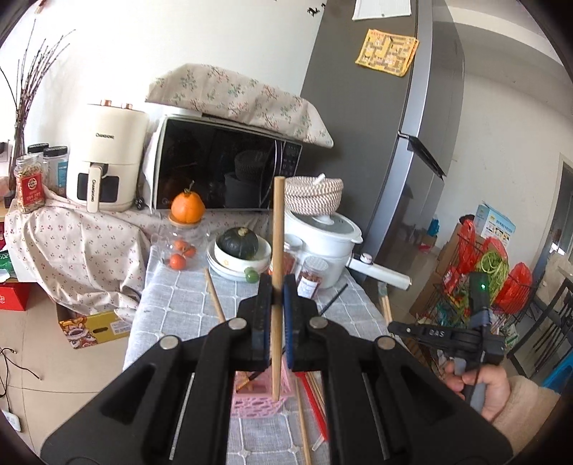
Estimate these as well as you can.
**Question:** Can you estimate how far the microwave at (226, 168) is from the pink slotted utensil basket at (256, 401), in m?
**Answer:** 0.559 m

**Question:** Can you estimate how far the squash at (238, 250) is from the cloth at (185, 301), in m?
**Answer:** 0.182 m

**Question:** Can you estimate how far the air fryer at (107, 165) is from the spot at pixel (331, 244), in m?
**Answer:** 0.612 m

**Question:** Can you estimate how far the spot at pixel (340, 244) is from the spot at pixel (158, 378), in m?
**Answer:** 0.522 m

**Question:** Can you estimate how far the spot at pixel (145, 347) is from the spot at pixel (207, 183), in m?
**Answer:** 0.447 m

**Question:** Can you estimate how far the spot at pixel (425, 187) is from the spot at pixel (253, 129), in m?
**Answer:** 0.785 m

